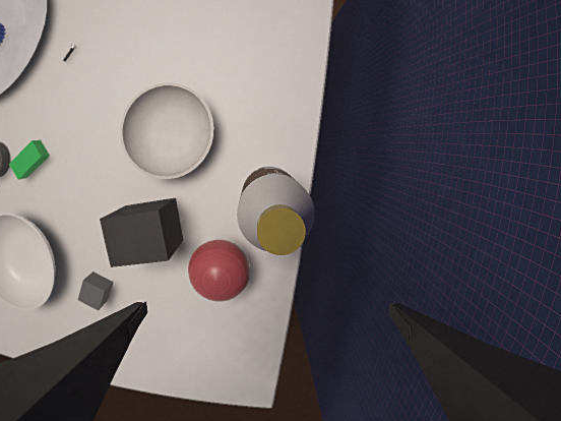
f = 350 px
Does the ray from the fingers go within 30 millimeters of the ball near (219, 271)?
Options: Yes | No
No
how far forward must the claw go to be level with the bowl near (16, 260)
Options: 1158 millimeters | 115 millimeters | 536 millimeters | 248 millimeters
248 millimeters
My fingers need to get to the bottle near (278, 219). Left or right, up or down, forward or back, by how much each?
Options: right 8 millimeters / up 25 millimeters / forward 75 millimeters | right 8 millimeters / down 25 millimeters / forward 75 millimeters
right 8 millimeters / up 25 millimeters / forward 75 millimeters
